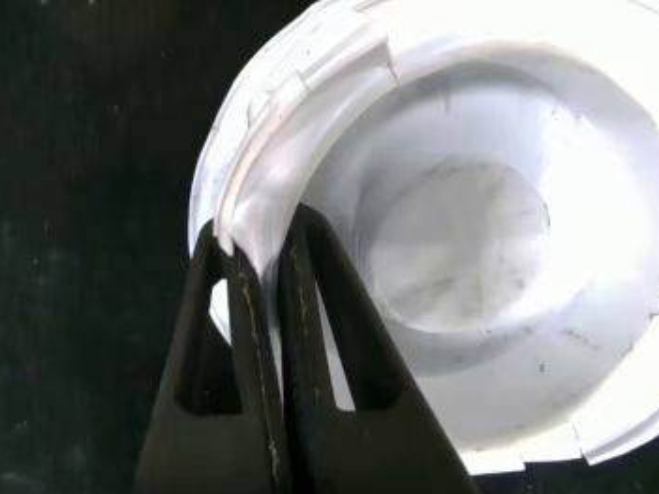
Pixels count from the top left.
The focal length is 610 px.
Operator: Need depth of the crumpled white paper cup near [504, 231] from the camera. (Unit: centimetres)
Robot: 13.5 centimetres
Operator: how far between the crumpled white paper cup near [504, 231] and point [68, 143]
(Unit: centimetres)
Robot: 9.1 centimetres
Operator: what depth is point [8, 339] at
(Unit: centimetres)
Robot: 12.6 centimetres
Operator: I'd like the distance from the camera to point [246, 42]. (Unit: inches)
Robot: 4.6 inches
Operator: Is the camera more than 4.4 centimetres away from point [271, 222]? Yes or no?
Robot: yes
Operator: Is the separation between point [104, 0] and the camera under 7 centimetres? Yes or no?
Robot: no
